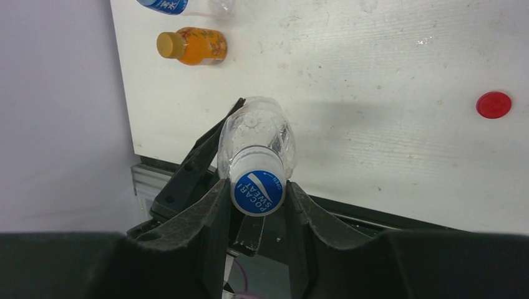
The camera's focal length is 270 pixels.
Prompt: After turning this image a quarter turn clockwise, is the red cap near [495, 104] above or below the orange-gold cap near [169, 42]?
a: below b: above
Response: a

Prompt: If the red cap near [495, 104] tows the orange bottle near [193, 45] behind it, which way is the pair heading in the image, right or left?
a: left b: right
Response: b

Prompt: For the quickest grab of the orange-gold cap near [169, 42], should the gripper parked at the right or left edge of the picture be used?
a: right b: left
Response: b

